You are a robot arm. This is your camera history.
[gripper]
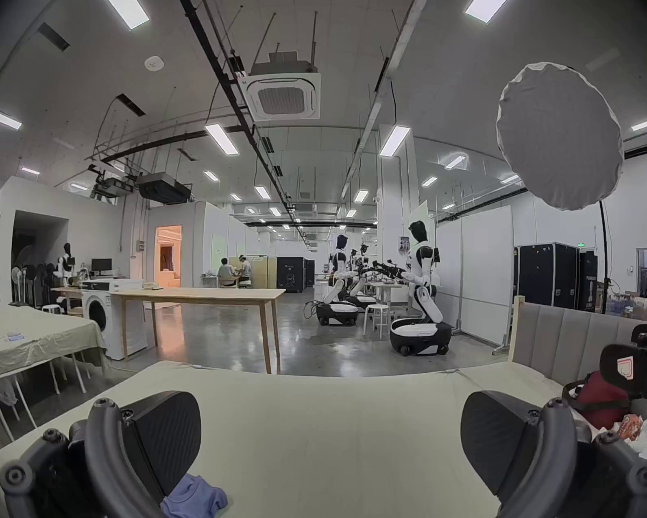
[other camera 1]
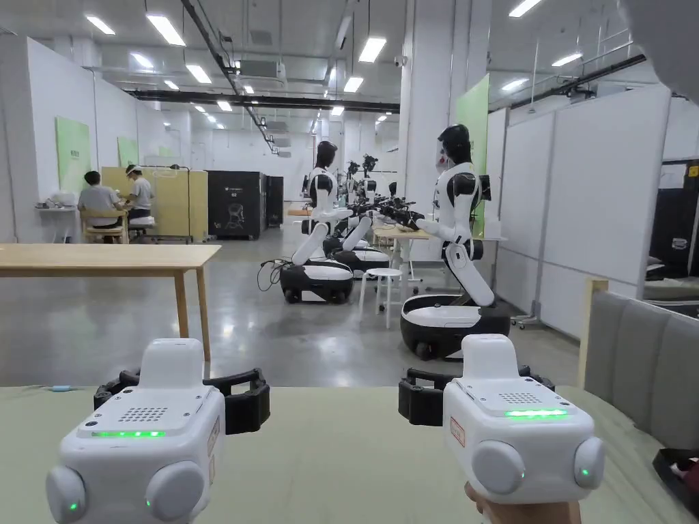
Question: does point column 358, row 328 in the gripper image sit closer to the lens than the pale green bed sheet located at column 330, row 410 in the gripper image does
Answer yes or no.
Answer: no

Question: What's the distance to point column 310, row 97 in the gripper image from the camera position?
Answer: 2.68 metres

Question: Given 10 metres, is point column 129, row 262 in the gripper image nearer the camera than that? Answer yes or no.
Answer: yes

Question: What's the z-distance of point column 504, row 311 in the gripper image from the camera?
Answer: 2.18 metres

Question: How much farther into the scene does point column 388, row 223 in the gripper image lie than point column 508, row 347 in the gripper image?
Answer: 3.89 metres

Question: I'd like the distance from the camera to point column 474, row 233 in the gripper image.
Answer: 2.82 metres

